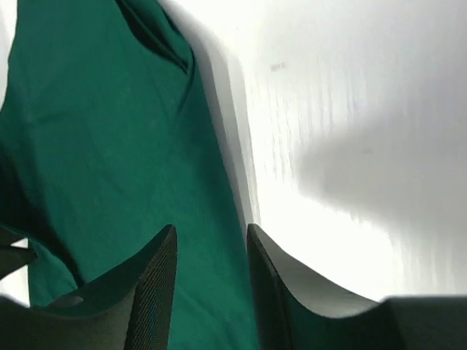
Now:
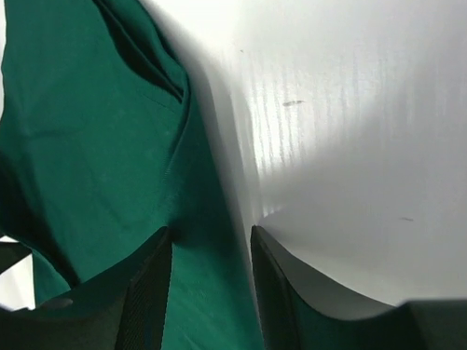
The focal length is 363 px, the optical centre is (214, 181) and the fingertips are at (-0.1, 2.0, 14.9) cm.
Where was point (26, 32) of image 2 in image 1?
[39, 26]
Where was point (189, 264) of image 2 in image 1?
[191, 213]
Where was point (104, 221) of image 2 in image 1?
[106, 195]
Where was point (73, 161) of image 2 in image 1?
[78, 143]
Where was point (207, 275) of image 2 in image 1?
[207, 221]
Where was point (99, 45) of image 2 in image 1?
[110, 30]
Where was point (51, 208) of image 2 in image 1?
[51, 190]
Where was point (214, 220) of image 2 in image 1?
[213, 178]
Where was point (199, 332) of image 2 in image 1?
[196, 286]
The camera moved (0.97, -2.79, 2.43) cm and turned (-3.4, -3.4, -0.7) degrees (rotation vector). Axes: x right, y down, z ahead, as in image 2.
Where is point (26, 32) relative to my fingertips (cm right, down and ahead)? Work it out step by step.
Match in image 1: (39, 26)
Lens distortion: small
With the camera's turn undone = (39, 26) rotated by (3.4, 3.4, 0.7) degrees = (62, 2)
Parallax in x = 62 − 26 = 36 px
Pixels from centre = 62 − 214 = -152 px
Depth = (focal length × move right − pixels from centre × move ahead) / parallax = (363 × 0.97 − (-152) × 2.43) / 36 = (352.11 − (-369.36)) / 36 = 721.47 / 36 = 20.0 cm
Right of the camera ≈ -10.5 cm
Down from the camera ≈ -8.4 cm
Offset = (right, down, depth) − fingertips = (-10.5, -8.4, 20.0) − (-0.1, 2.0, 14.9) = (-10.4, -10.4, 5.1) cm
Would closing now pinch that exact spot? no
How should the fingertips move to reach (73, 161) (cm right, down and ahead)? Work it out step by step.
Match in image 1: (78, 143)
Lens distortion: small
With the camera's turn undone = (78, 143) rotated by (3.4, 3.4, 0.7) degrees = (102, 121)
Parallax in y = 121 − 161 = -40 px
Pixels from centre = 121 − 181 = -60 px
Depth = (focal length × move down − pixels from centre × move ahead) / parallax = (363 × (-2.79) − (-60) × 2.43) / (-40) = (-1012.77 − (-145.8)) / (-40) = -866.97 / (-40) = 21.7 cm
Right of the camera = (x − centre x) × depth / focal length = (73 − 214) × 21.7 / 363 = -8.4 cm
Down from the camera = (y − centre y) × depth / focal length = (161 − 181) × 21.7 / 363 = -1.2 cm
Offset = (right, down, depth) − fingertips = (-8.4, -1.2, 21.7) − (-0.1, 2.0, 14.9) = (-8.3, -3.2, 6.8) cm
Would closing now pinch that exact spot? no
